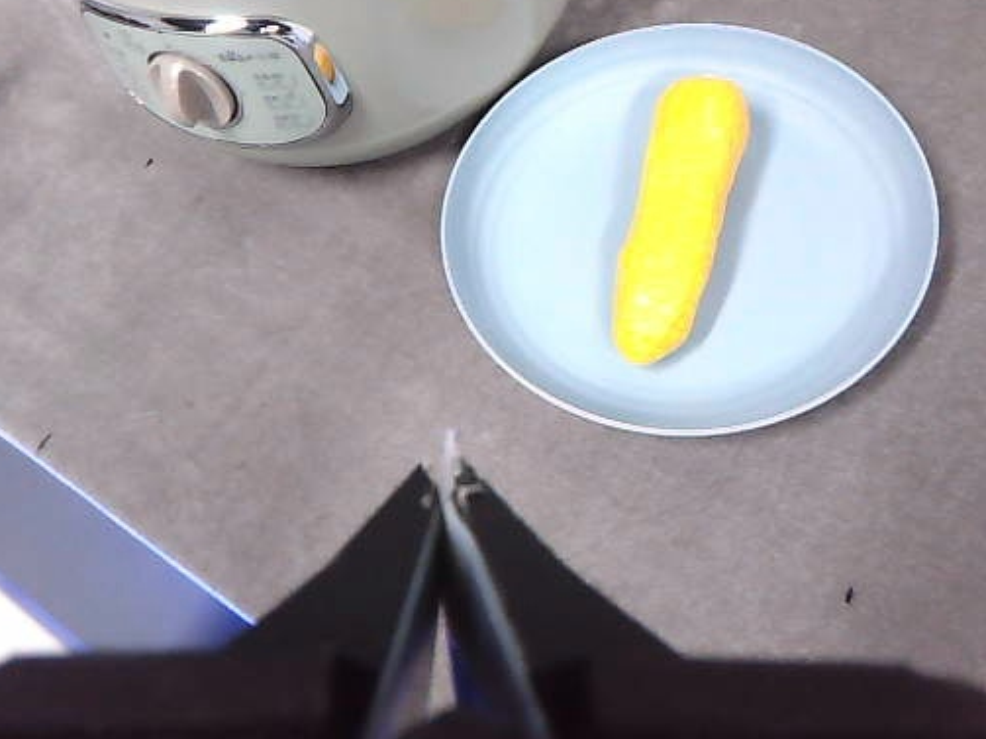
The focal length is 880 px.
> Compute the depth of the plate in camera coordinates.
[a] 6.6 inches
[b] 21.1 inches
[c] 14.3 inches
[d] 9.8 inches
[c]
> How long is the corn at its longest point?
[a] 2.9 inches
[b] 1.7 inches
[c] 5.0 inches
[c]
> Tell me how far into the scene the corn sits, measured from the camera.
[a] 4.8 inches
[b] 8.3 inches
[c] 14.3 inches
[c]
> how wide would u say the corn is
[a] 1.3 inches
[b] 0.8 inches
[a]
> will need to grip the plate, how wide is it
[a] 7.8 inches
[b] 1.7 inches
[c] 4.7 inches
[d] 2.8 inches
[a]
